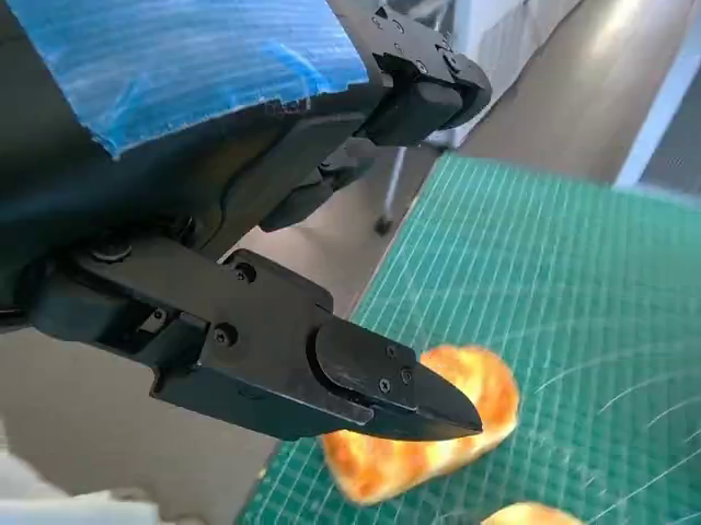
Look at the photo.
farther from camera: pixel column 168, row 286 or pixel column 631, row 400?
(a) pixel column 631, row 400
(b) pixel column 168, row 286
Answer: a
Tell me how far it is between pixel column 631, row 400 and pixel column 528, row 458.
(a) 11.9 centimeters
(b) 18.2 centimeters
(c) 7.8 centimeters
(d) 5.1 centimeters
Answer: c
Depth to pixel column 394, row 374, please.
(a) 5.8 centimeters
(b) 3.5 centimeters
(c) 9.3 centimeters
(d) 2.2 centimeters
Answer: c
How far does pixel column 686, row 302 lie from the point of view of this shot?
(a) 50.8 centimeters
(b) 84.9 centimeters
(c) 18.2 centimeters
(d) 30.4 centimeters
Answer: d
